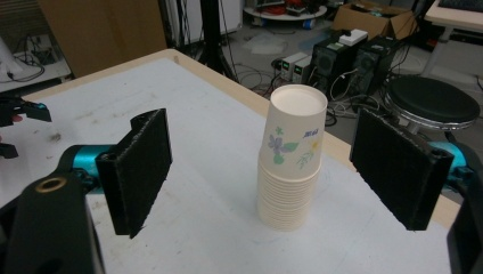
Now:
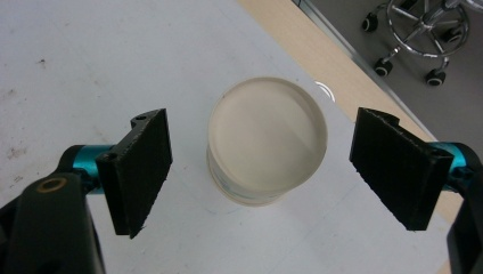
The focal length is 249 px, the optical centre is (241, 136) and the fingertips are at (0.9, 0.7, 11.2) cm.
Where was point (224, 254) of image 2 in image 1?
out of view
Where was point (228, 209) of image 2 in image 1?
[270, 238]
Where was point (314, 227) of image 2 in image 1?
[349, 250]
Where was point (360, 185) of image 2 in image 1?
[377, 213]
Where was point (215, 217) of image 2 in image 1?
[260, 246]
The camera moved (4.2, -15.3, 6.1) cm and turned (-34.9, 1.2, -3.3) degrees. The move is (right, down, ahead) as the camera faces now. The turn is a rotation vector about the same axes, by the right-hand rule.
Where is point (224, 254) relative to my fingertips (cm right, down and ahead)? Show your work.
Same point in image 1: out of view, so can't triangulate
Depth ≈ 26.5 cm
Right of the camera = (x - centre x) · depth / focal length = (224 - 241) · 26.5 / 249 = -1.8 cm
Down from the camera = (y - centre y) · depth / focal length = (254 - 136) · 26.5 / 249 = 12.6 cm
Offset = (right, down, depth) - fingertips = (-1.8, 12.6, 26.5) - (0.9, 0.7, 11.2) = (-2.7, 11.9, 15.3) cm
Would closing now pinch that exact spot? no
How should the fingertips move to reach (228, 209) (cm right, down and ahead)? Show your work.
Same point in image 1: (270, 238)
Lens distortion: small
Without the rotation = (270, 238) rotated by (34.9, -1.2, 3.3) degrees = (262, 82)
Disparity in y = 82 - 209 = -127 px
Pixels from centre = 82 - 136 = -54 px
Depth = (focal length · move down - pixels from centre · move ahead) / disparity = (249 · (-15.3) - (-54) · 6.1) / (-127) = (-3809.7 - (-329.4)) / (-127) = -3480.3 / (-127) = 27.4 cm
Right of the camera = (x - centre x) · depth / focal length = (228 - 241) · 27.4 / 249 = -1.4 cm
Down from the camera = (y - centre y) · depth / focal length = (209 - 136) · 27.4 / 249 = 8.0 cm
Offset = (right, down, depth) - fingertips = (-1.4, 8.0, 27.4) - (0.9, 0.7, 11.2) = (-2.3, 7.3, 16.2) cm
Would closing now pinch that exact spot? no
